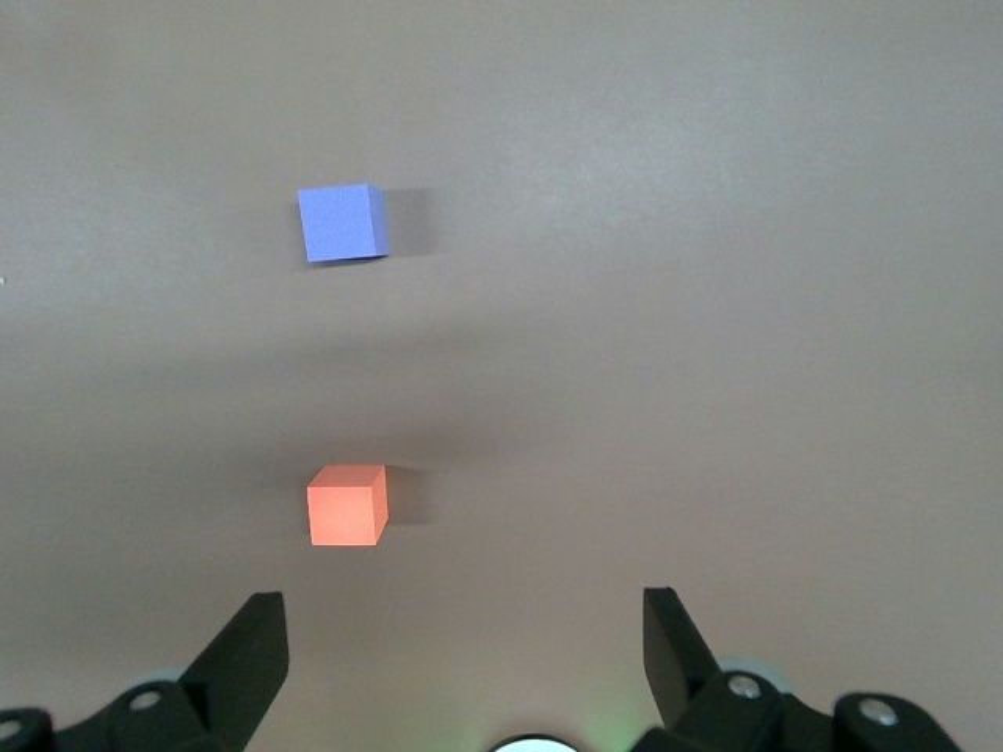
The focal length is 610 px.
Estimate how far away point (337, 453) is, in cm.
62.1
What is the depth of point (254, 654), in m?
0.131
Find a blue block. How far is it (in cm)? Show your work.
Position in the image: (342, 218)
Edge pixels: (302, 226), (385, 219)
Size in the image = sqrt((385 - 302)^2 + (226 - 219)^2) = 83 px
Real size: about 7.1 cm
Depth = focal length * real size / size in the image = 610 * 7.1 / 83 = 52.2 cm
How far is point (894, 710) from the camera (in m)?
0.093
